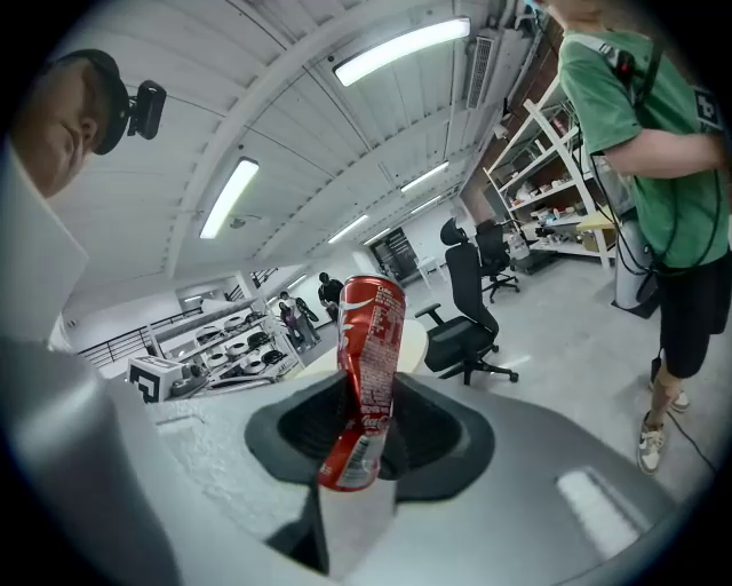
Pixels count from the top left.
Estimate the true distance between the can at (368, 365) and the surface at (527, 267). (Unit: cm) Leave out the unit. 294.5
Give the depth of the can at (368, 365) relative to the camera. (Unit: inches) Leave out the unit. 3.9
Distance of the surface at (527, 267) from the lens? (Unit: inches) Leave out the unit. 77.8
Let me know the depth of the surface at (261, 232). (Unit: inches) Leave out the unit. 106.2
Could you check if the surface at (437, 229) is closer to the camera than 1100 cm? yes
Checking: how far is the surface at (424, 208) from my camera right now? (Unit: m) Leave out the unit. 4.695
